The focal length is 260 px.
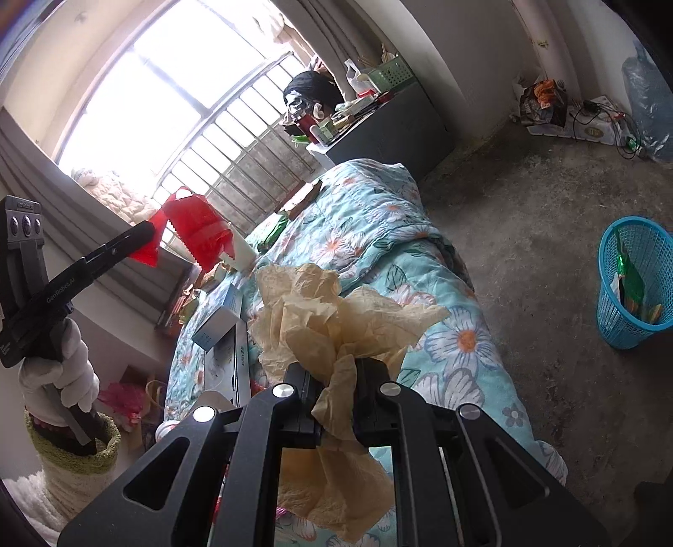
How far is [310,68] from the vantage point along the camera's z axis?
4.425ft

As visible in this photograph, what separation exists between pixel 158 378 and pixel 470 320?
5.164ft

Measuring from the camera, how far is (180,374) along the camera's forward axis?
458 millimetres

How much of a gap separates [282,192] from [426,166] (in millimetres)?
1569

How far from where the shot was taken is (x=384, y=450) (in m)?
0.15

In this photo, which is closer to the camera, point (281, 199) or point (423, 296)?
point (423, 296)

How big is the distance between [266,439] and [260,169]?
7.961ft

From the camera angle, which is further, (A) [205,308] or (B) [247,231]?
(B) [247,231]

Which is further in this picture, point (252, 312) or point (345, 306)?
point (252, 312)

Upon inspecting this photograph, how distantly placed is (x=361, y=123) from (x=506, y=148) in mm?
671

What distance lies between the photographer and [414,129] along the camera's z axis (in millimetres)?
991

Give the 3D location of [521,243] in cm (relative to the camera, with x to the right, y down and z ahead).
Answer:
(58.1, -10.6, 64.1)

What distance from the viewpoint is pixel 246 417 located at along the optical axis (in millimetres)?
63

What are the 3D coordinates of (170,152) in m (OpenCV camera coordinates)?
(-1.516, -1.177, 1.855)

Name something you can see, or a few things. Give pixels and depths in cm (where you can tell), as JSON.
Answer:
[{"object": "red wrapper", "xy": [197, 232], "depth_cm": 18.9}, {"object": "blue mesh trash basket", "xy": [634, 282]}, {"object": "crumpled beige paper napkin", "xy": [332, 319], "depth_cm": 8.7}]

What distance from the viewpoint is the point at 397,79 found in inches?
34.94

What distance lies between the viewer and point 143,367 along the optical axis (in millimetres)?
1146

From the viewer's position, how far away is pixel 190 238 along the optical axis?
186mm
